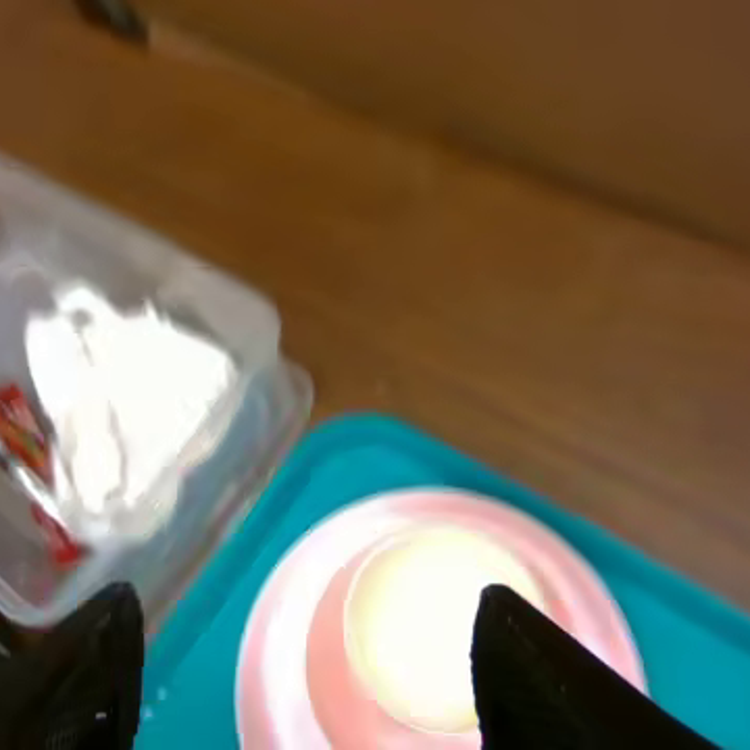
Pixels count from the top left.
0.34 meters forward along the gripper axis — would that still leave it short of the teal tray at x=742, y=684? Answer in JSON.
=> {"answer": false}
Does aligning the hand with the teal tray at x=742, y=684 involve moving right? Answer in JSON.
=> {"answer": true}
